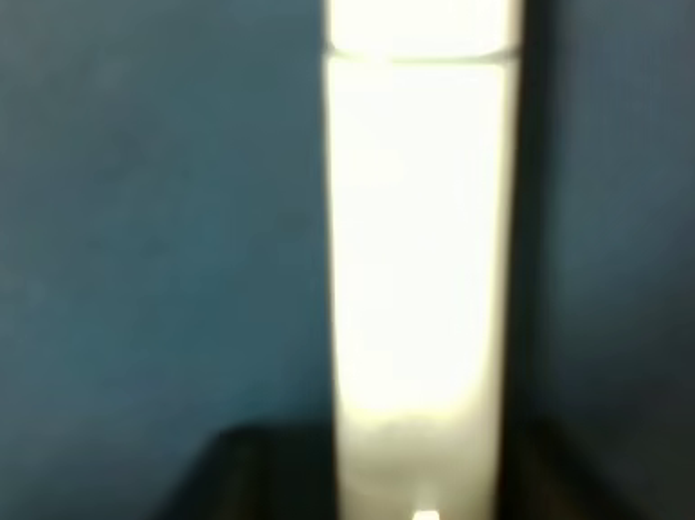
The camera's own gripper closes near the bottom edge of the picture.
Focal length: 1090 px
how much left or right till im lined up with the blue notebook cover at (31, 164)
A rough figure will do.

For the blue notebook cover at (31, 164): 3 cm left.

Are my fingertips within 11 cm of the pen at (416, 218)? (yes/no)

Yes

